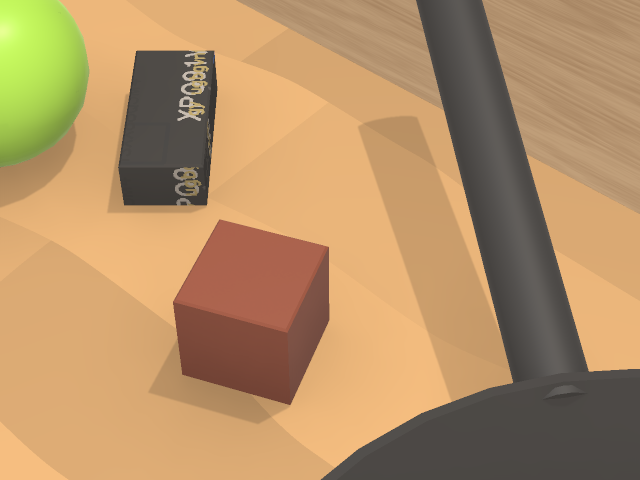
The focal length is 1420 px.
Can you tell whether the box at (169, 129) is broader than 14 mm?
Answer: yes
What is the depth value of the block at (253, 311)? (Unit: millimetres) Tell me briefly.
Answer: About 424 mm.
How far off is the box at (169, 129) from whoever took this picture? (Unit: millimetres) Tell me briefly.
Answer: 504 mm from the camera.
